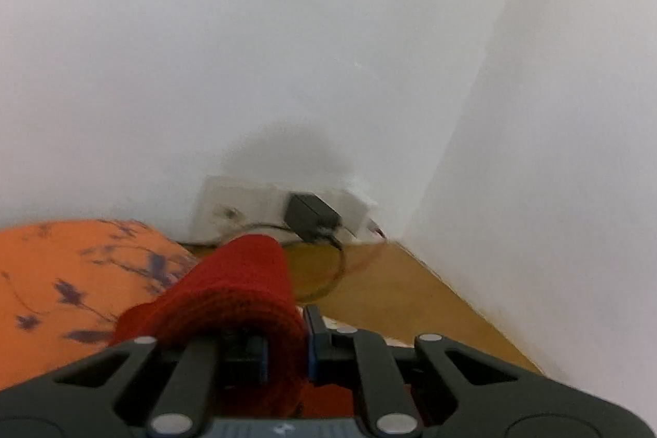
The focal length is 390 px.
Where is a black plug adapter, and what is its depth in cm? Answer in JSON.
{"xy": [309, 216], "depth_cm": 46.6}
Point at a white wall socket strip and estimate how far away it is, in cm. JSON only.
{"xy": [231, 205], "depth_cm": 46.1}
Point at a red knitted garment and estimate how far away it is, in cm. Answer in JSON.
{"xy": [202, 298], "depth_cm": 9.7}
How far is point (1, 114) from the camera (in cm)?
27.0
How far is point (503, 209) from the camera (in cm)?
54.6
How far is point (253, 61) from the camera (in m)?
0.381
